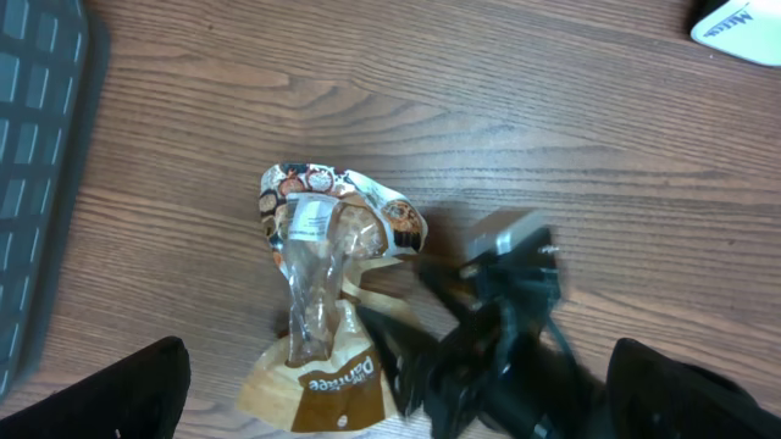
Measure the sideways offset of the snack packet from the jaws.
Left: 0.014 m.
Tool tip moves 0.4 m along its heading. Still short of the snack packet afterwards? Yes or no?
No.
